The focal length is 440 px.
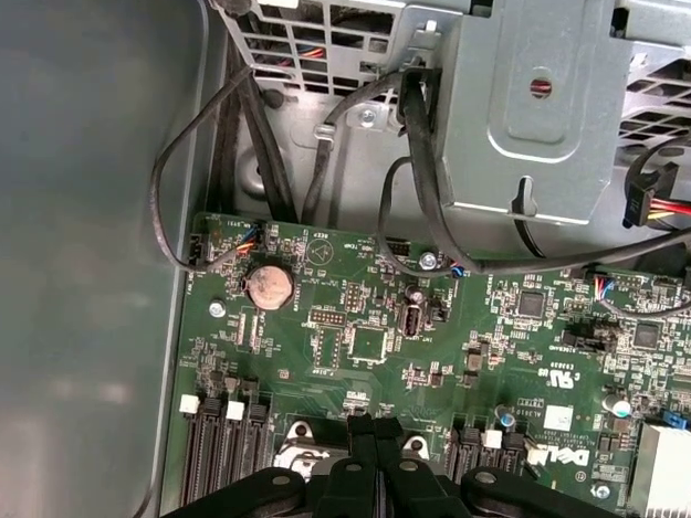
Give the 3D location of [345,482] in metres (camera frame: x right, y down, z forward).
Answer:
(0.000, 0.051, 0.099)

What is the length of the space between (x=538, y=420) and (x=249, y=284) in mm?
152

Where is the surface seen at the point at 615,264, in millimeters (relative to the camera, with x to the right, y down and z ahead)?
(132, 3, 212)

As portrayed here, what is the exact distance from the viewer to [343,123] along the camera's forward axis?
216 millimetres

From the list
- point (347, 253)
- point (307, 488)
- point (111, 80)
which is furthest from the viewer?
point (347, 253)

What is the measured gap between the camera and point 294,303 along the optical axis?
205mm

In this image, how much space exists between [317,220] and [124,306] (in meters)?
0.098

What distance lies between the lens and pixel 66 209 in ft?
0.375

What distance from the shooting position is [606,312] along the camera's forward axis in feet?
0.677

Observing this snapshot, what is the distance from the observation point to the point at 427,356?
20.6 centimetres

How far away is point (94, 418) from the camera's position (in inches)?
5.62

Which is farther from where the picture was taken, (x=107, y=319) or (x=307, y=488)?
(x=107, y=319)

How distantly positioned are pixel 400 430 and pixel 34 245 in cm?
11.3

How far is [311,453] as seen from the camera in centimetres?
20.1

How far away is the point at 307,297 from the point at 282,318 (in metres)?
0.016

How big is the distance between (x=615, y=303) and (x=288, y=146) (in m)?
0.176

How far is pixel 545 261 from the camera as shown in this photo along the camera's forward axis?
0.197 meters

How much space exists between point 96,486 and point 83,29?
14.5 cm

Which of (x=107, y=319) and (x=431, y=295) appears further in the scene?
(x=431, y=295)

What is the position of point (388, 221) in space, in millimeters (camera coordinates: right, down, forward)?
(21, -19, 217)

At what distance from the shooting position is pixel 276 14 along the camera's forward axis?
0.140 metres

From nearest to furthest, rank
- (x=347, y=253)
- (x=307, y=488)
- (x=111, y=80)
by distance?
(x=307, y=488) < (x=111, y=80) < (x=347, y=253)

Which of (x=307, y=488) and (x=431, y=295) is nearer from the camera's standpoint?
(x=307, y=488)
